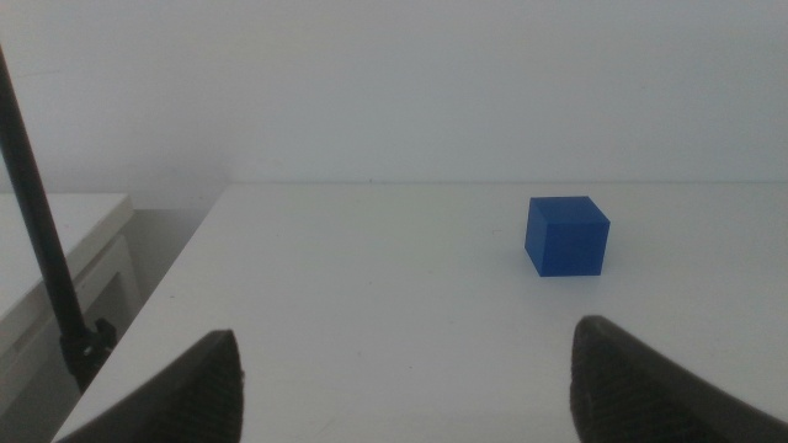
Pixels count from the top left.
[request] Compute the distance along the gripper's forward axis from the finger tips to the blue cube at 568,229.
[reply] 311 millimeters.
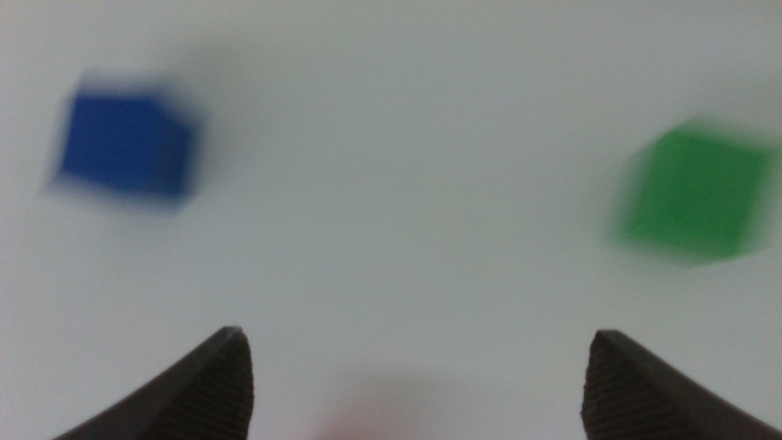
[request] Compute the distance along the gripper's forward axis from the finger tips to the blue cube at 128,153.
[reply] 165 millimeters.
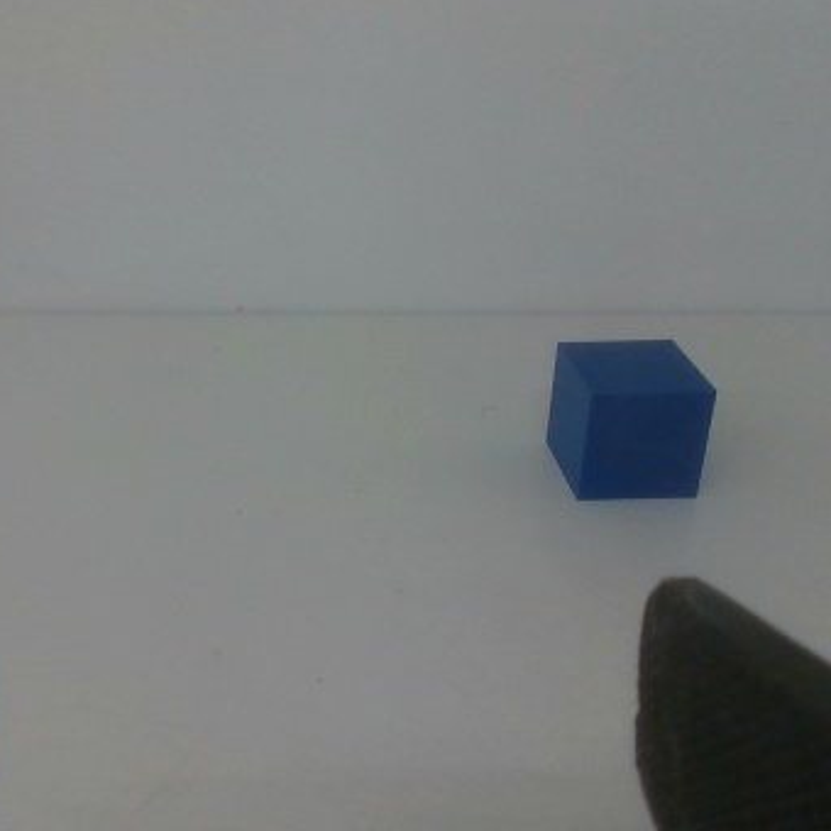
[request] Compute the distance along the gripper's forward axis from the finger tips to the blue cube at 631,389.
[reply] 314 millimeters.
